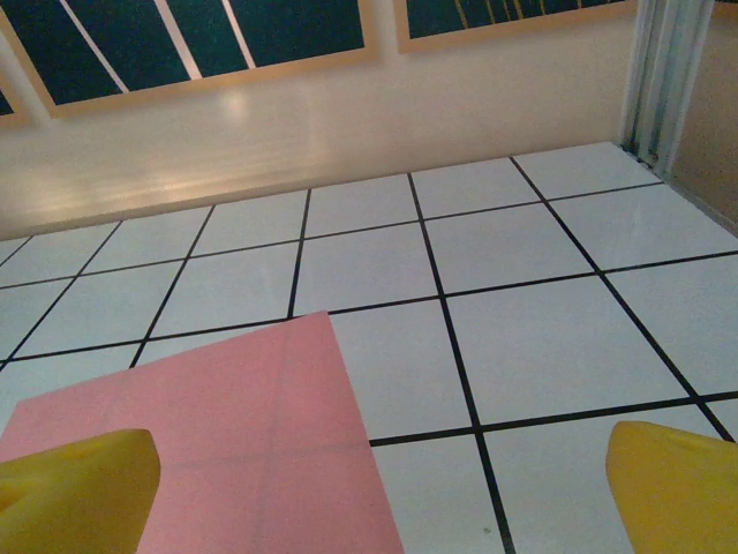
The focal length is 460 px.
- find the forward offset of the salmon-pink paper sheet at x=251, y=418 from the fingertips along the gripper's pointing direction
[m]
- 0.114m
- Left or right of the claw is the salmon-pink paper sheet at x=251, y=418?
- Left
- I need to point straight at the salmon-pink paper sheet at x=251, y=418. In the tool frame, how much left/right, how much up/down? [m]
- 0.064m left, then 0.098m down
